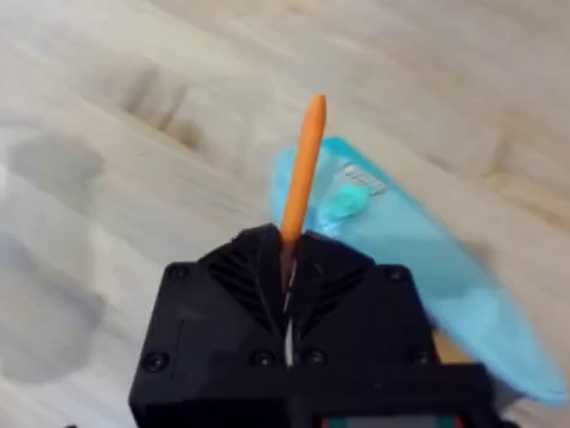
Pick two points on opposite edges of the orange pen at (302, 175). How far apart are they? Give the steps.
Real size ≈ 7.3 cm
Opposite edges: (285, 256), (319, 96)
Size in the image = √((319 - 285)² + (256 - 96)²) = 164 px
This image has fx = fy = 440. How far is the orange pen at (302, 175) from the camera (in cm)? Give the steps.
Distance = focal length × real size / size in the image = 440 × 7.3 / 164 = 19.6 cm
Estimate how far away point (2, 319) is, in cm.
34.9
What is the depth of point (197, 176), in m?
0.355
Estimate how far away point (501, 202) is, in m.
0.338
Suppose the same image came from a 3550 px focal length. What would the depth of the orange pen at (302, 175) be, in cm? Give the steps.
Distance = focal length × real size / size in the image = 3550 × 7.3 / 164 = 158.0 cm
